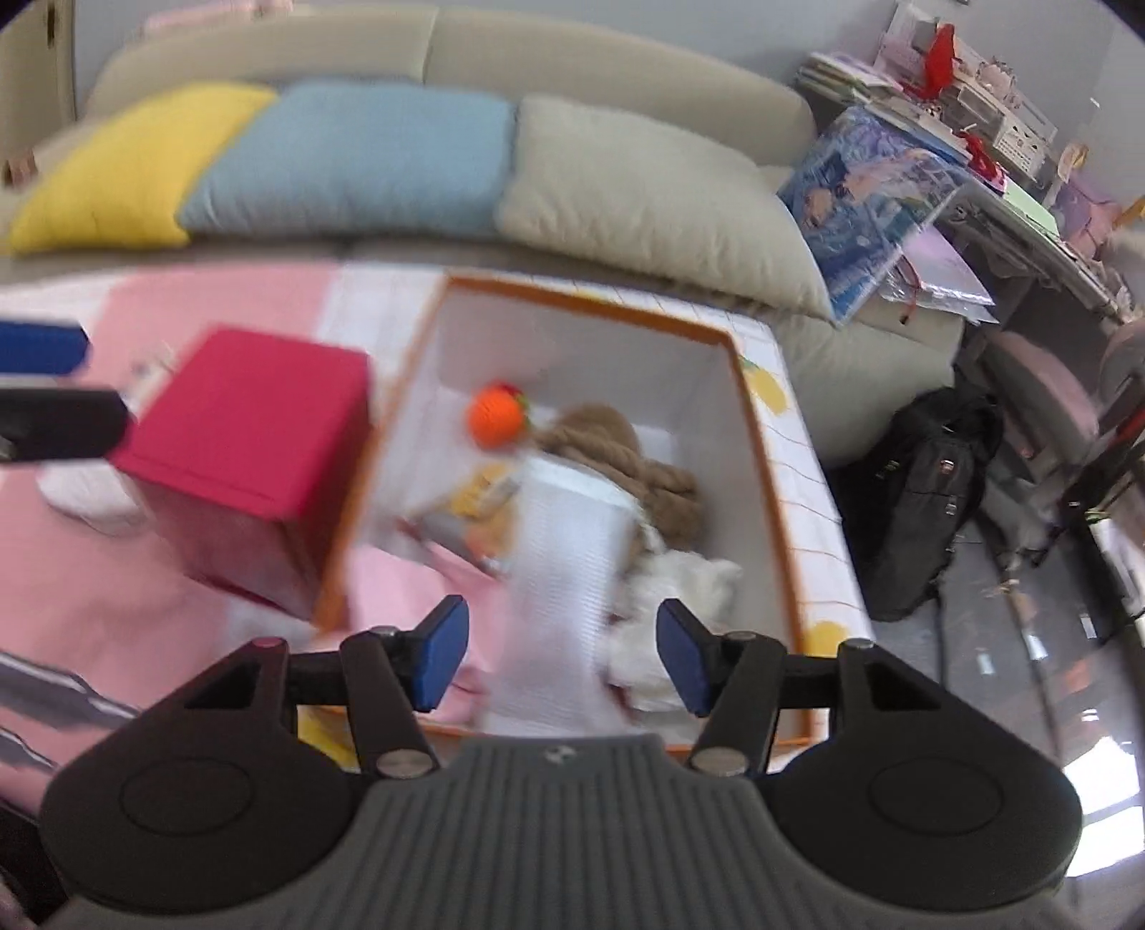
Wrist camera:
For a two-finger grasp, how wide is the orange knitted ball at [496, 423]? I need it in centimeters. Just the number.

4.8

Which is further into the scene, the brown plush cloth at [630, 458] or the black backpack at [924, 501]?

black backpack

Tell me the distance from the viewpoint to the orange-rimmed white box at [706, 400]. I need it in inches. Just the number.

15.6

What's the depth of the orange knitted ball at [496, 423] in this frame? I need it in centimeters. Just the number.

38.5

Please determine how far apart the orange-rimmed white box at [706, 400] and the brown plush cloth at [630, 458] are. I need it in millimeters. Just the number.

89

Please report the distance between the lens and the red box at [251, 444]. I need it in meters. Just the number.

0.226

